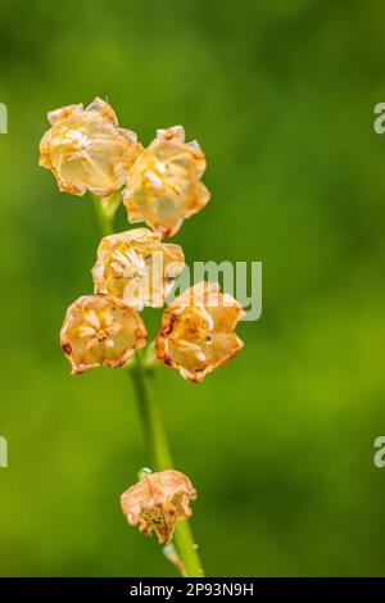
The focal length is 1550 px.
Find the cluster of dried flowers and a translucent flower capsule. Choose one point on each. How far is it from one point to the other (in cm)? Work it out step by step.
Cluster of dried flowers: at (140, 272), depth ≈ 12.2 cm
Translucent flower capsule: at (166, 182), depth ≈ 12.0 cm
Difference in the image plane ≈ 0.7 cm
Depth difference = 12.2 − 12.0 = 0.2 cm
Total distance = √(difference in the image plane² + depth difference²) = √(0.7² + 0.2²) = 0.7 cm
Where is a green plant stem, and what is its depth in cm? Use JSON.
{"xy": [163, 459], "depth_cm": 12.3}
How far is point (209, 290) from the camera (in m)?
0.12
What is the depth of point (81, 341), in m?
0.12
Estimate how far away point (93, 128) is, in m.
0.12
